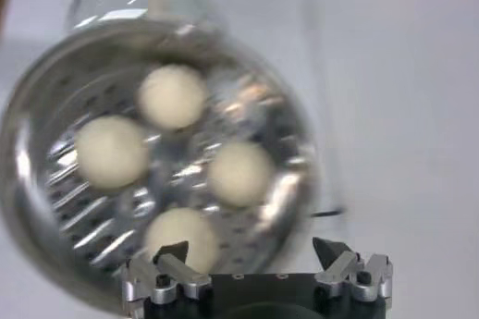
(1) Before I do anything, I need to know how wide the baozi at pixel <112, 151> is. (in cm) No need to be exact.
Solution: 6
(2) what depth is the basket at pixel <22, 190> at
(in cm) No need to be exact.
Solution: 27
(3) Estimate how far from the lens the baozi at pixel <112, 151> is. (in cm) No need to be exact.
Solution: 29
